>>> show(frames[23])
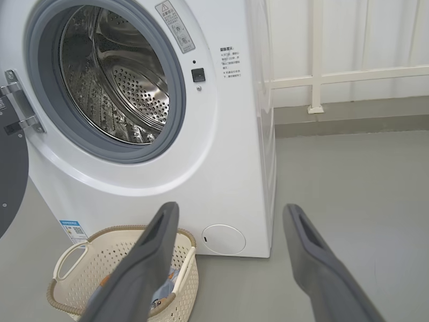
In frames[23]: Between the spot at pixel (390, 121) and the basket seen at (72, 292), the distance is 1.253 m.
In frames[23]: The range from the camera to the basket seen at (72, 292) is 0.562 m.
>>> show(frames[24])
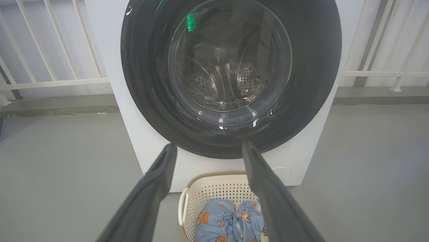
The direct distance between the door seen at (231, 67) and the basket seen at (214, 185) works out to 0.386 m.
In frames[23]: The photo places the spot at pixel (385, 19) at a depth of 1.007 m.
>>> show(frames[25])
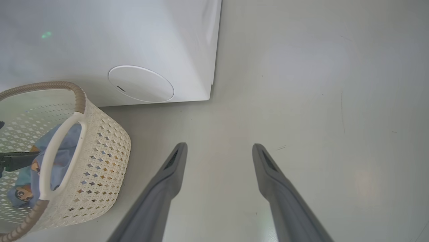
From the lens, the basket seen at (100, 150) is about 0.249 m away.
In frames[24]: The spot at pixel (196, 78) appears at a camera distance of 0.454 m.
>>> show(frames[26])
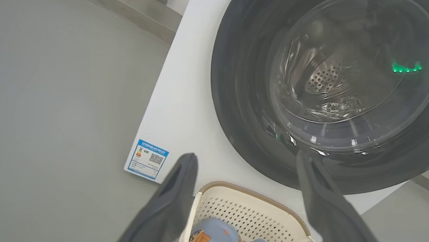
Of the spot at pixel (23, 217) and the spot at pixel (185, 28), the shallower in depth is the spot at pixel (185, 28).
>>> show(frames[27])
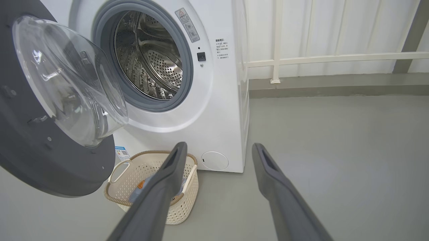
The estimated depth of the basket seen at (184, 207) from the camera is 0.487 m.
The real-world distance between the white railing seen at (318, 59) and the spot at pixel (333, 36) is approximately 0.150 m.
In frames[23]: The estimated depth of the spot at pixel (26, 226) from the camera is 0.970 m.
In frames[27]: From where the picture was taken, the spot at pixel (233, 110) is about 0.492 m away.
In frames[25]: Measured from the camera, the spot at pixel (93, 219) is 0.287 m away.
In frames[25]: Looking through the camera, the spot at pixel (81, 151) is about 0.215 m away.
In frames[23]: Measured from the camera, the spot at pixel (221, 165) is 0.517 m away.
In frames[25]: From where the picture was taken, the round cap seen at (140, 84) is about 0.278 m away.
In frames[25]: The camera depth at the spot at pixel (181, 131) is 0.323 m.
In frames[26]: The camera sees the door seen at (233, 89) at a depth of 0.422 m.
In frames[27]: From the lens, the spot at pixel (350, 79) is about 1.101 m away.
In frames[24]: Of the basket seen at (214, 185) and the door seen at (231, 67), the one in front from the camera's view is the door.
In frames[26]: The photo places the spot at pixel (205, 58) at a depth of 0.428 m.
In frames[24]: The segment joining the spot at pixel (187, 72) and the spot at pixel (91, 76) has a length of 1.099 m.
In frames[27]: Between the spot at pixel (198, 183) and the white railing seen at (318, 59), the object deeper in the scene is the white railing seen at (318, 59).
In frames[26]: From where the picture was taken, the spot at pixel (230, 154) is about 0.548 m away.
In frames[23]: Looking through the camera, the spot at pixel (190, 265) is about 0.508 m away.
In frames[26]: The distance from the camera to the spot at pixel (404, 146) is 0.447 m.
